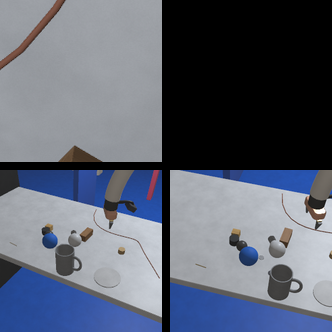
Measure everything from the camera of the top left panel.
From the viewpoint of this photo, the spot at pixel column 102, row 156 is 8.1in away.
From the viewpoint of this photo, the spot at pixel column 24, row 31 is 6.3in away.
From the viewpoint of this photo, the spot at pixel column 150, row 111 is 7.1in away.
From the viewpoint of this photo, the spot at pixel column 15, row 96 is 7.3in away.
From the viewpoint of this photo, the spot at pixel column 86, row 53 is 6.5in away.
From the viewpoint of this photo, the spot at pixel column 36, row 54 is 6.6in away.
